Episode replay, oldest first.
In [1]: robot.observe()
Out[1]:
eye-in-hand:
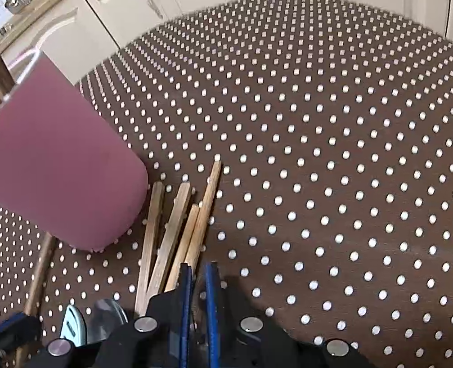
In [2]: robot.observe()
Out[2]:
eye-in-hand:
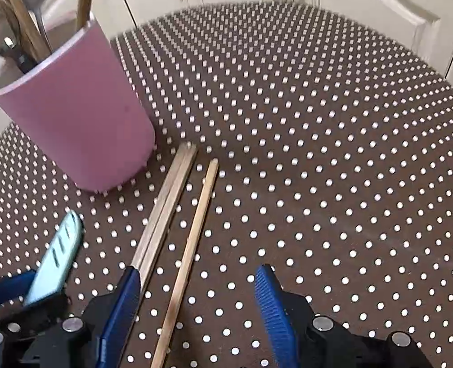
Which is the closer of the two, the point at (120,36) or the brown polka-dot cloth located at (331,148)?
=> brown polka-dot cloth located at (331,148)
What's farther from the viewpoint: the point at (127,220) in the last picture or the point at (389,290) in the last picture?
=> point at (127,220) in the last picture
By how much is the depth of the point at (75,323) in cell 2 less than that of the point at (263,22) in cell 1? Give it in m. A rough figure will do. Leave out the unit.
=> 0.18
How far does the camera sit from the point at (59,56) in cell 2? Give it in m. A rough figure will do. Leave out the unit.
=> 0.11
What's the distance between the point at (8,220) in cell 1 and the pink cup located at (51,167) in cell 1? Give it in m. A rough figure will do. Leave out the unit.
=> 0.19
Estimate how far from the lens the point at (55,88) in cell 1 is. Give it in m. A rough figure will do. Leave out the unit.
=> 0.10
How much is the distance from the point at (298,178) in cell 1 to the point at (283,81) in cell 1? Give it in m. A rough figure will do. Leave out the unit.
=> 0.09
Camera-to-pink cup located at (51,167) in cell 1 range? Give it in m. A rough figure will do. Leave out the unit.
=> 0.11
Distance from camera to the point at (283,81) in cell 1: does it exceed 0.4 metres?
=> No.
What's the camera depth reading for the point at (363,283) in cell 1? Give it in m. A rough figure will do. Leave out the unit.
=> 0.11
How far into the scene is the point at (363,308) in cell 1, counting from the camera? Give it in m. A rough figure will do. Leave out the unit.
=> 0.11
